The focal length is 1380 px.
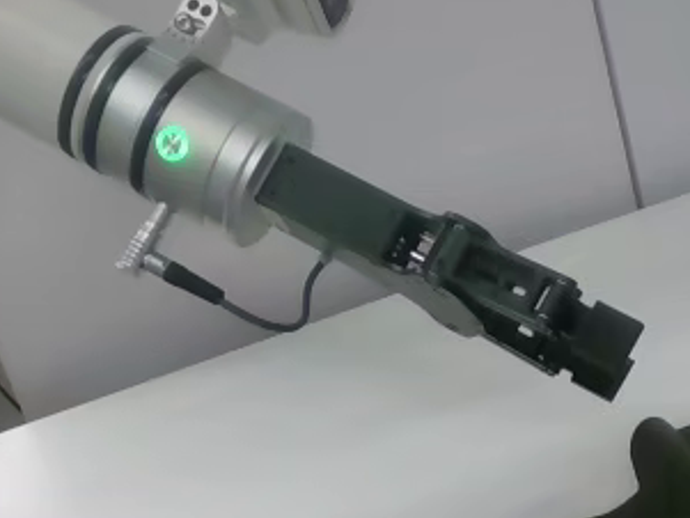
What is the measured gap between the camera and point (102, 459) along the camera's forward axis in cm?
71.2

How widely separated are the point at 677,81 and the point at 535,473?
32.5 cm

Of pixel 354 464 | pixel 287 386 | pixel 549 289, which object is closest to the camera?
pixel 549 289

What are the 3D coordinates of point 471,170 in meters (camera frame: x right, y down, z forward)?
(0.073, -0.051, 0.811)

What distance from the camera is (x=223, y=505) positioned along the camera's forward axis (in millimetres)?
629

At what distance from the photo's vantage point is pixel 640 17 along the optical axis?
0.798 m

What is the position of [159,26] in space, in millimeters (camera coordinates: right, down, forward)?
(-101, -126, 756)

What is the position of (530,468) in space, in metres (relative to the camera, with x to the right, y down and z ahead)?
(0.078, 0.088, 0.582)

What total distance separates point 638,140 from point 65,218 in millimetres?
335

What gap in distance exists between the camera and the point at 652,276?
724mm

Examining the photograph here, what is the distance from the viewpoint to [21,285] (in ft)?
2.609

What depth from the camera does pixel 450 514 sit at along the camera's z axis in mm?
565

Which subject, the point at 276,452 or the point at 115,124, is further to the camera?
the point at 276,452

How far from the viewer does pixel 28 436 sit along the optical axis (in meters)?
0.767

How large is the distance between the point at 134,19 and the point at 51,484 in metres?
0.252

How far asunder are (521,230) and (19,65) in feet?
1.321

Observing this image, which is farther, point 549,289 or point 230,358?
point 230,358

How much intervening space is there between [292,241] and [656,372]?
10.17 inches

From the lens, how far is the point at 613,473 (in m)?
0.559

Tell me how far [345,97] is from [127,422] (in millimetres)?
218

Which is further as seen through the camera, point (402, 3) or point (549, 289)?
point (402, 3)

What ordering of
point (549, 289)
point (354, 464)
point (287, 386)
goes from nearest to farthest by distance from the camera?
point (549, 289)
point (354, 464)
point (287, 386)

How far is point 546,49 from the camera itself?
0.794m
